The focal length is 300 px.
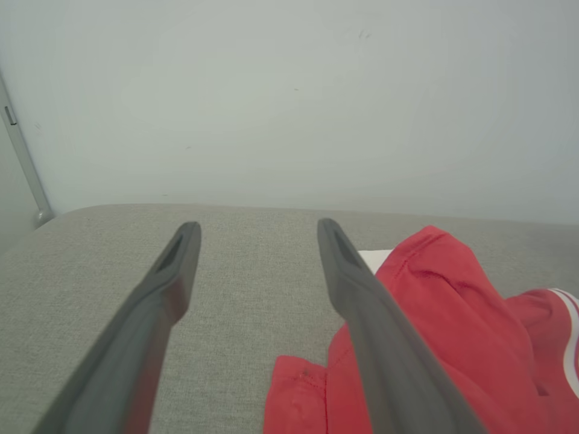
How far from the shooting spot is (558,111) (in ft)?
1.826

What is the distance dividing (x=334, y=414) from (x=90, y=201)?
66.6 cm

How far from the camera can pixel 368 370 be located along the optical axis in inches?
2.65

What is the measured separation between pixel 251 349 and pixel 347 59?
476 millimetres

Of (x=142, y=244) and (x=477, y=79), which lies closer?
(x=142, y=244)

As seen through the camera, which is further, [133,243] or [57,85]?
[57,85]

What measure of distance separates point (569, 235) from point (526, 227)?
60 mm

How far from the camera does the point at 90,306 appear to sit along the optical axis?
0.887 feet

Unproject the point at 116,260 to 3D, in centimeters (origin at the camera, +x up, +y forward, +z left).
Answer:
(-5.0, 33.0, 20.0)

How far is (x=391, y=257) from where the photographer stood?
261mm

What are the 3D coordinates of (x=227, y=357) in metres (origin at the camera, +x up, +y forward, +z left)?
(-0.112, 0.235, 0.049)

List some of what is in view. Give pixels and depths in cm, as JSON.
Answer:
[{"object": "garment", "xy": [450, 301], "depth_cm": 22.0}]

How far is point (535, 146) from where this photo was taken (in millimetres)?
589

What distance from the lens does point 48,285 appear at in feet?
0.967

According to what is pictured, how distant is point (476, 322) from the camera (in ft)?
0.667

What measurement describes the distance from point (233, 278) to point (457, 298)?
20.2 centimetres

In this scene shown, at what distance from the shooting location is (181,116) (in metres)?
0.541

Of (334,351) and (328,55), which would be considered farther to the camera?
(328,55)
